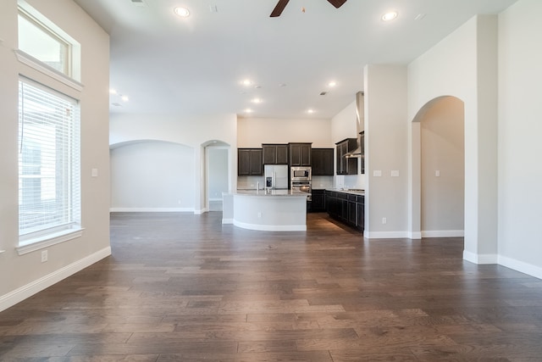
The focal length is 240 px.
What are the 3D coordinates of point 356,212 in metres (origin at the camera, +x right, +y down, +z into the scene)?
(1.92, 0.71, 5.35)

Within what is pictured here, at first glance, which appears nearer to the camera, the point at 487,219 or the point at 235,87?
the point at 487,219

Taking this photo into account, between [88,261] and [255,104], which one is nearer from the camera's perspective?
[88,261]

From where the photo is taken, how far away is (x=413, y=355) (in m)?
1.56

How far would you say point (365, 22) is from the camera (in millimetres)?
3361

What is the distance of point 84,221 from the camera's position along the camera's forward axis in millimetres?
3176

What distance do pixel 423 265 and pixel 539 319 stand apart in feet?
4.11

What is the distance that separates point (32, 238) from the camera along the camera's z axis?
2539 millimetres

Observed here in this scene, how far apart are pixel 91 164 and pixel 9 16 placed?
5.56 ft

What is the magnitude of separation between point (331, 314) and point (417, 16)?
3.89m

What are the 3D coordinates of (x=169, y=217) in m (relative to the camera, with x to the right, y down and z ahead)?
(-3.20, 1.15, 7.50)

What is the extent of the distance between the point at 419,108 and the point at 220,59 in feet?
12.5

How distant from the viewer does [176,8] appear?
121 inches

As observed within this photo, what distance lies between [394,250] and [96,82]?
206 inches

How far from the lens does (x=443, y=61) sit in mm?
3854

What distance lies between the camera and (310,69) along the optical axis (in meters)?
4.82

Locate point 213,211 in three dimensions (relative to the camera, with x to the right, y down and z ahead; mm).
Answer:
(-2150, 1146, 8930)

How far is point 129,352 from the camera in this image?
5.25 ft

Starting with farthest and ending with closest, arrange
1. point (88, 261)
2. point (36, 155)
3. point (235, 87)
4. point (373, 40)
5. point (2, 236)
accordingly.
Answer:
point (235, 87) → point (373, 40) → point (88, 261) → point (36, 155) → point (2, 236)

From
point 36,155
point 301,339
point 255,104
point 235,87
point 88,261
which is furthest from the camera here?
point 255,104

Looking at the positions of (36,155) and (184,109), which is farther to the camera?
(184,109)

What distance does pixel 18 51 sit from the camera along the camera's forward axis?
2.28m

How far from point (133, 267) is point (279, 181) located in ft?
19.0
